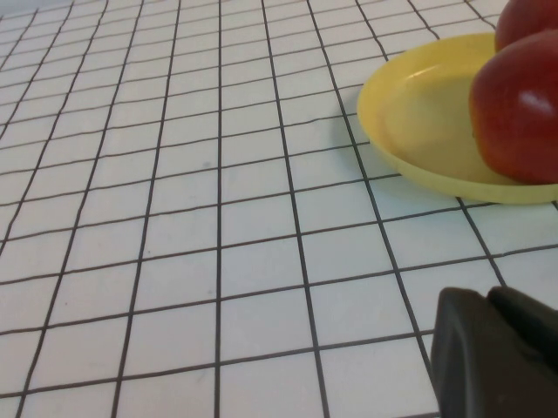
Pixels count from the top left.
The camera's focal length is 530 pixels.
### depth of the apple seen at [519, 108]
About 27 cm from the camera.

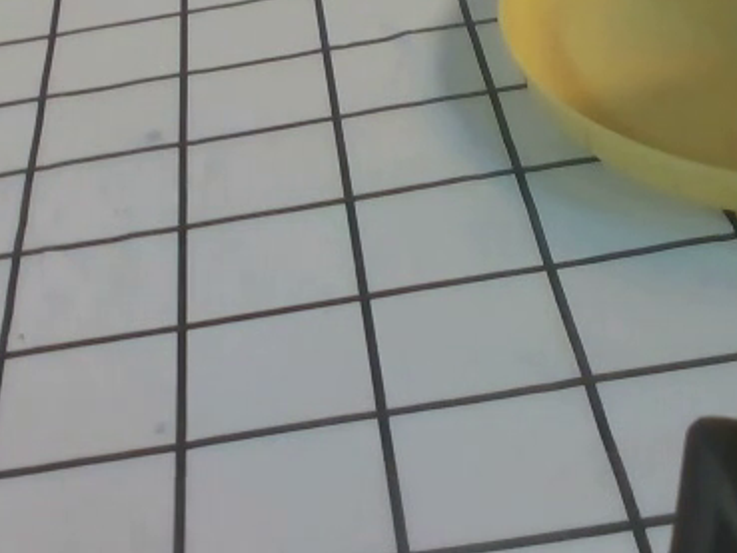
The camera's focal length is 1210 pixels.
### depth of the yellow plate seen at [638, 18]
About 39 cm from the camera.

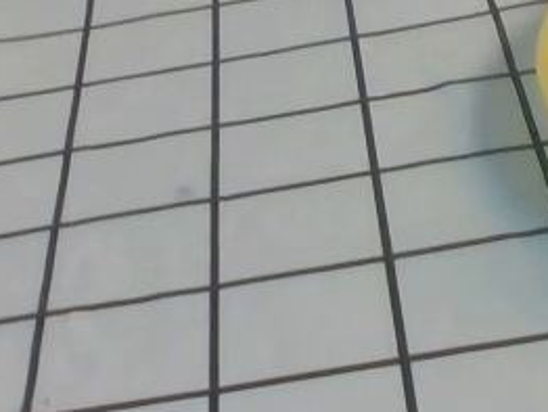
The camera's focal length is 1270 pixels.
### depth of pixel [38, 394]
About 33 cm from the camera.

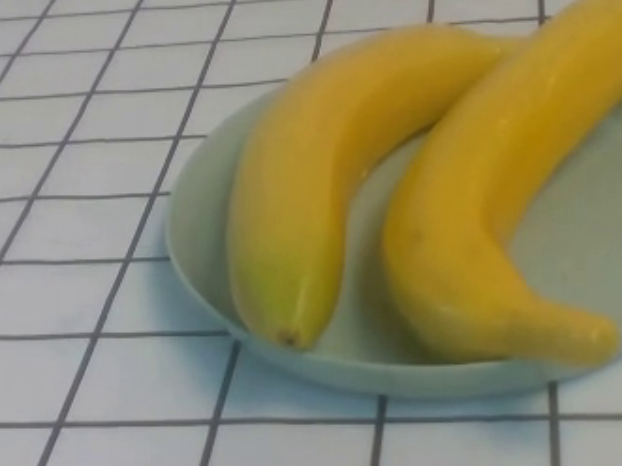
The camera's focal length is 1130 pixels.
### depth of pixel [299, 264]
About 31 cm from the camera.

